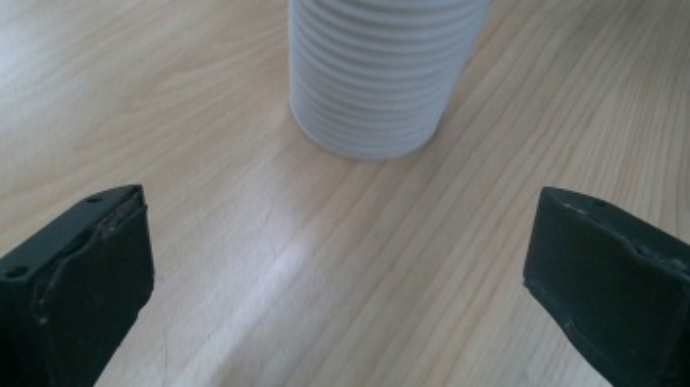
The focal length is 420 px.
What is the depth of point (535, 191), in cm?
18.2
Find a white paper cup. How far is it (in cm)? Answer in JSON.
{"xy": [383, 30], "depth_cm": 13.1}
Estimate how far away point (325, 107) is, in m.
0.170
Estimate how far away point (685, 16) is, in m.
0.249
